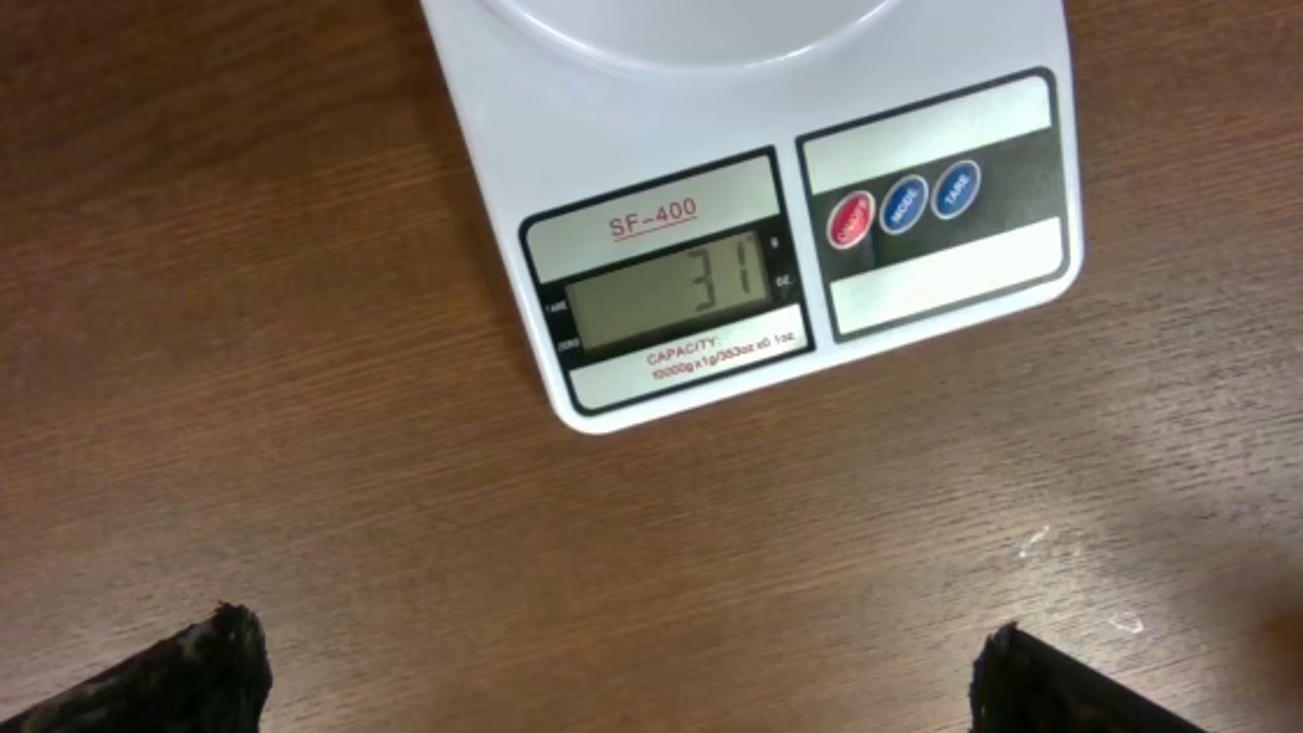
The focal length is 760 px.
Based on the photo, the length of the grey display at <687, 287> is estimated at 5.1 cm.
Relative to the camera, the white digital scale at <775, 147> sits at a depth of 19.0 cm.
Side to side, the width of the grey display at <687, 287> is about 1.7 cm.
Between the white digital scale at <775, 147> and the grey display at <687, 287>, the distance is 4.1 cm.
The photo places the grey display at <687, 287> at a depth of 19.9 cm.
